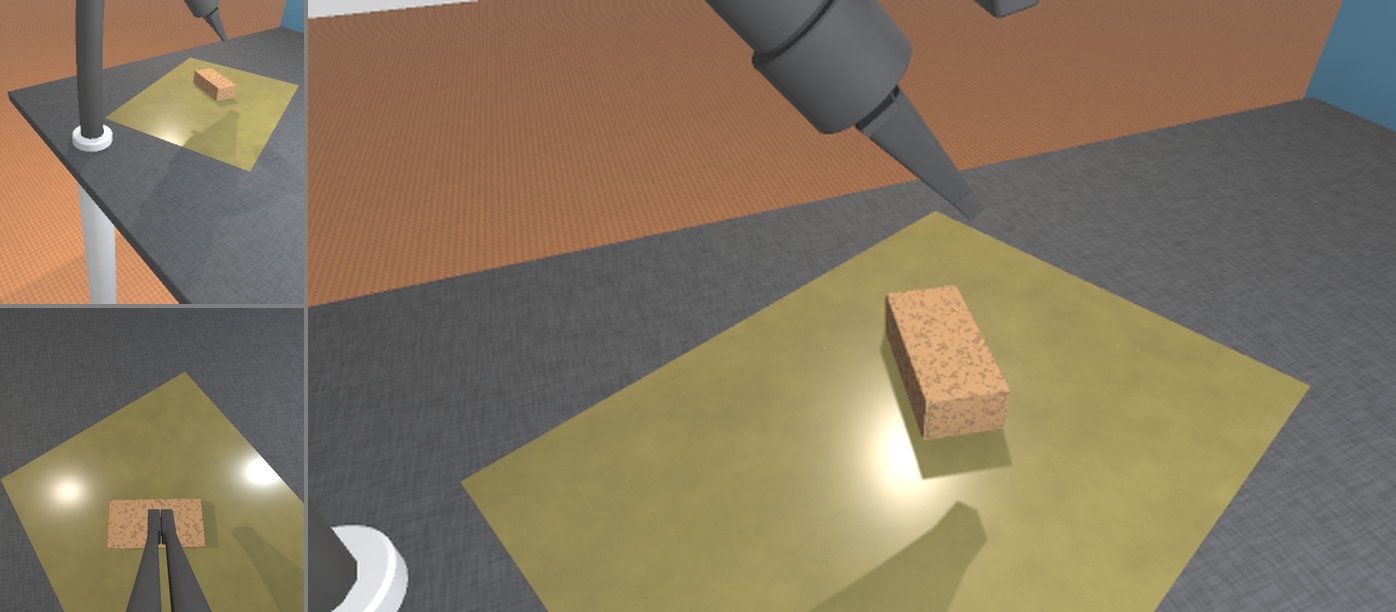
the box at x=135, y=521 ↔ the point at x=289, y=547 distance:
23.8 cm
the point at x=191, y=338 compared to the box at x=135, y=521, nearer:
The box at x=135, y=521
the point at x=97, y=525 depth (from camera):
25.8 cm
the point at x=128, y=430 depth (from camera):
30.2 cm
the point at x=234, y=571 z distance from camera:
24.6 cm
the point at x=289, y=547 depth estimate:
25.7 cm
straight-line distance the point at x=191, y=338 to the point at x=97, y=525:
41.3 cm
